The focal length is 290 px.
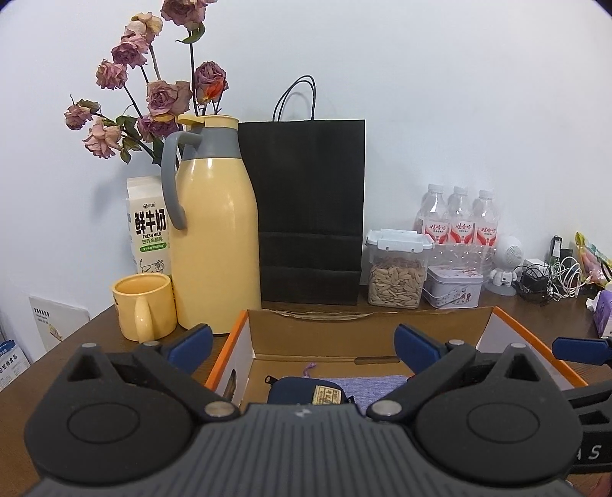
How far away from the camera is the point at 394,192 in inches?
22.47

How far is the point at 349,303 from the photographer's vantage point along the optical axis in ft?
1.677

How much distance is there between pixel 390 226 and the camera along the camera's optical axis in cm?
59.0

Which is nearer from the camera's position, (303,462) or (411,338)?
(303,462)

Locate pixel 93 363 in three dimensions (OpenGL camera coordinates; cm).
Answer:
(-7.0, -3.6, -7.1)

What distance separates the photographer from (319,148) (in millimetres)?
459

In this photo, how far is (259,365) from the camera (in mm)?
324

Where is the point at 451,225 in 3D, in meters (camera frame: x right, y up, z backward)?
(0.305, 0.062, -0.535)

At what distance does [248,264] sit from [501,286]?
559mm

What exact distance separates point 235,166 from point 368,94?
0.346 metres

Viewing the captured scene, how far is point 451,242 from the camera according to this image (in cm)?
53.4

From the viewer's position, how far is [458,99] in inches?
19.69

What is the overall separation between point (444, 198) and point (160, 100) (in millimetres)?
577

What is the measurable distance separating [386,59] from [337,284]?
0.489m

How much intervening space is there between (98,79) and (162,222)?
1.065 ft

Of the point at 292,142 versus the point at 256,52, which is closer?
the point at 292,142

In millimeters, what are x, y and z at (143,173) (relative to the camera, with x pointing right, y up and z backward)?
(-394, 202, -600)

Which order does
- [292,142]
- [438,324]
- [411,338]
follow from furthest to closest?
[292,142]
[438,324]
[411,338]

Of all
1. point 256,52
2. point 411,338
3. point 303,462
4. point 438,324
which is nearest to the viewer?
point 303,462

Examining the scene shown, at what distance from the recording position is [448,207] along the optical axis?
554 millimetres

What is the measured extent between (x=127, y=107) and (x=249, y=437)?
795mm

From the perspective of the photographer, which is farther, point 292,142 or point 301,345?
point 292,142

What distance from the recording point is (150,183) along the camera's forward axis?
0.455m
